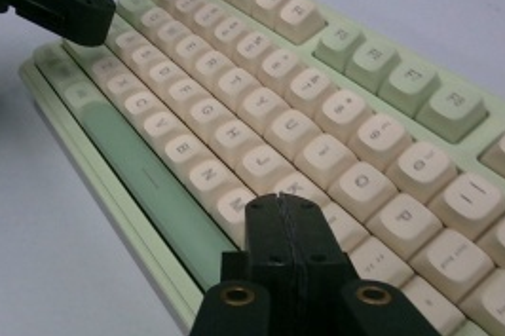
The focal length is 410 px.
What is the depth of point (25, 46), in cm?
28.9
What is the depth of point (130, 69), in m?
0.21
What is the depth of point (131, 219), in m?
0.16
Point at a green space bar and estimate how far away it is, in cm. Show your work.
Position in the image: (196, 240)
Opposite edges: (139, 204), (173, 177)
Apparent size = √((173 − 139)² + (204 − 177)²) = 43 px
Physical size ≈ 1.7 cm
Distance from the camera = focal length × physical size ÷ apparent size = 410 × 1.7 ÷ 43 = 16.2 cm
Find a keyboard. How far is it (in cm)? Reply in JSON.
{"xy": [243, 97], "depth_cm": 18.1}
